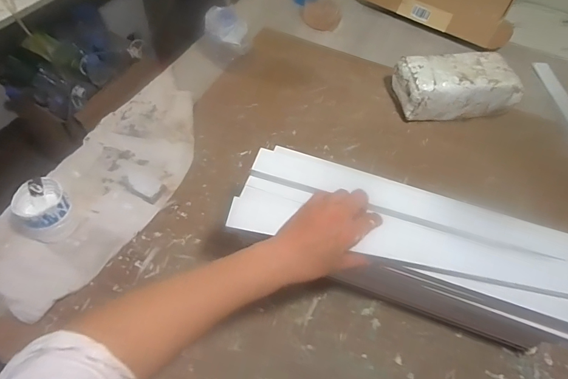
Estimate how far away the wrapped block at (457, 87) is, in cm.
79.8
